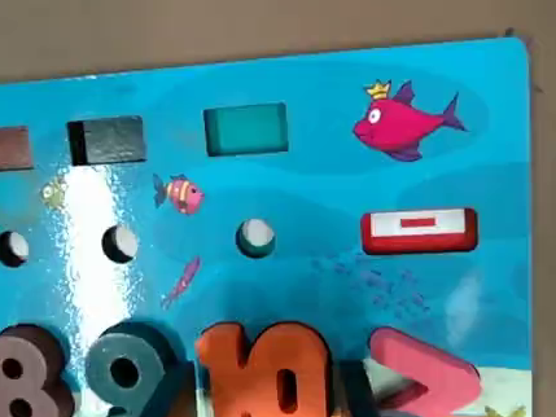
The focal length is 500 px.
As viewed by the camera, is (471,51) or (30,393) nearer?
(471,51)

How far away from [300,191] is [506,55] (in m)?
0.069

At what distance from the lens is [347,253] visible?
150mm

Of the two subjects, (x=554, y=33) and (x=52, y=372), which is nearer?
(x=554, y=33)

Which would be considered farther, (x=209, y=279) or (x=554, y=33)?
(x=209, y=279)

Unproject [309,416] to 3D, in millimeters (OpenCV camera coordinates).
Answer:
(10, 64, 154)

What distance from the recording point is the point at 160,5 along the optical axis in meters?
0.154

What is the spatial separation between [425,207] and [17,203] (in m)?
0.131

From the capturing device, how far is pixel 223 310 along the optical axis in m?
0.160

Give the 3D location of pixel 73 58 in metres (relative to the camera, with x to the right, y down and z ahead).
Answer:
(-0.065, -0.048, 0.162)

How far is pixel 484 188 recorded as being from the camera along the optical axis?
141 millimetres

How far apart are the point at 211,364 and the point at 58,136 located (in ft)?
0.286

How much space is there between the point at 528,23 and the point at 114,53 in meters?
0.123

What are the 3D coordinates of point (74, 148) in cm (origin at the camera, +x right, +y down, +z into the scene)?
(-6.5, -1.9, 16.3)

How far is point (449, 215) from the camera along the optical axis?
5.68 inches

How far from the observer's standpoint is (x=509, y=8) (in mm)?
136

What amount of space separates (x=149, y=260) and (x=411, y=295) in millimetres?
83

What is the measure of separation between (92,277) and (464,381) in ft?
0.396

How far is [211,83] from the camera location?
15.1 cm

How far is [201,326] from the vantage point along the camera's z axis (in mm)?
163

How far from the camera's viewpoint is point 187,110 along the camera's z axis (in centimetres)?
15.3
